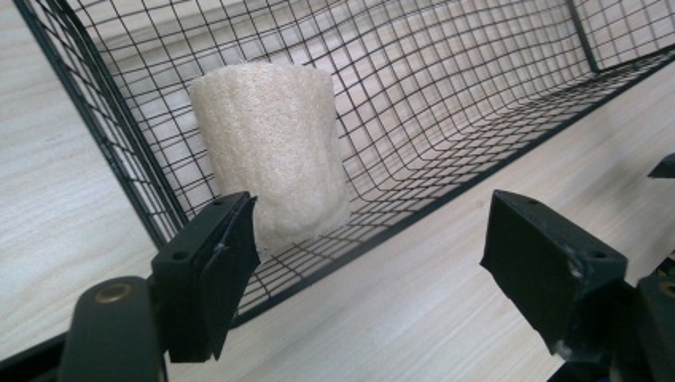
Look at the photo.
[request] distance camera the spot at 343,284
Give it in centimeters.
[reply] 21.4 cm
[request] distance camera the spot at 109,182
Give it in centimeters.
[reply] 17.2 cm
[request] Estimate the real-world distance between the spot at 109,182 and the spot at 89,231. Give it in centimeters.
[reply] 2.6 cm
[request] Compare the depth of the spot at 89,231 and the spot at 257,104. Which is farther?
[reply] The spot at 89,231
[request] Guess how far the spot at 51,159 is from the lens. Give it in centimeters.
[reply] 16.4 cm
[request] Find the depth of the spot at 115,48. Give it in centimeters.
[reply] 17.5 cm
